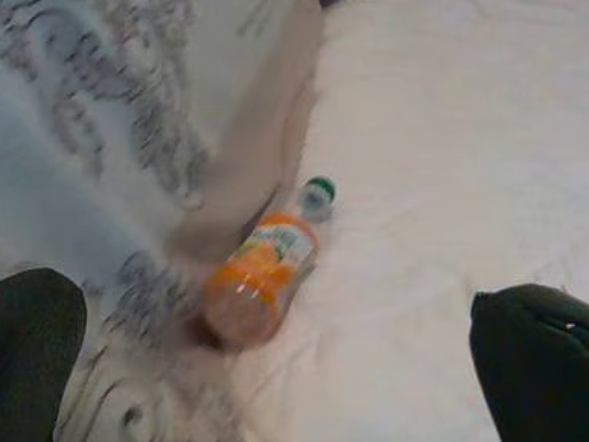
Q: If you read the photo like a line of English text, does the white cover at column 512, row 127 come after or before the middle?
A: after
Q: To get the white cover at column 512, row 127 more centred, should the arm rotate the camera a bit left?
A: no
